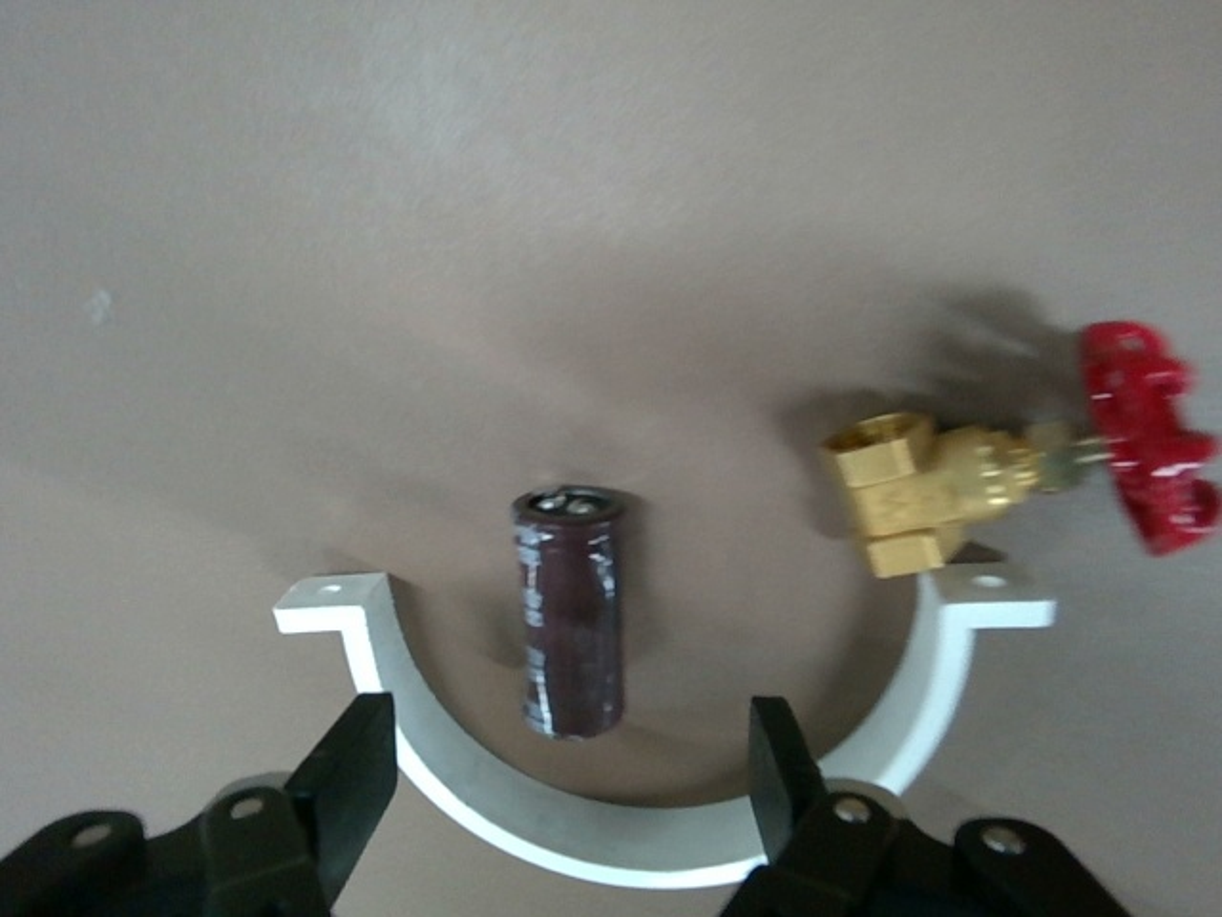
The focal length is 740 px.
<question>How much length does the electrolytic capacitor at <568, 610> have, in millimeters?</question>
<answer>Approx. 66 mm</answer>
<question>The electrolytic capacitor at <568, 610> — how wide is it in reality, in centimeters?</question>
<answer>Approx. 2.5 cm</answer>
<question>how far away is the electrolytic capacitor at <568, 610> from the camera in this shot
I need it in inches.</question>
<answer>Approx. 7.3 in</answer>
